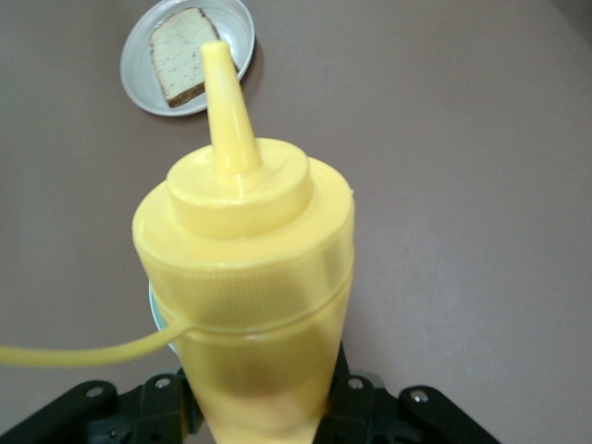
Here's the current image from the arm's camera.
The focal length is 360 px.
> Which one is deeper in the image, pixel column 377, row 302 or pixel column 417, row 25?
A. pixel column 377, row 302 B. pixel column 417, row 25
B
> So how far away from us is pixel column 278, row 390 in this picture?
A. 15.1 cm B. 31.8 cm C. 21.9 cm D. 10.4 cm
D
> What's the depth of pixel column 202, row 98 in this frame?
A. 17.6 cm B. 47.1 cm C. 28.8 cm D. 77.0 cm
B
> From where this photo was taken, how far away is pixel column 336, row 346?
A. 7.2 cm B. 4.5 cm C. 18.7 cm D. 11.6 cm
D
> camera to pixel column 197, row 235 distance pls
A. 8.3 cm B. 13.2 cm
A
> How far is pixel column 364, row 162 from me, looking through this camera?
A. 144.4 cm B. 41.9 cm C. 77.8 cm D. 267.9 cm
B
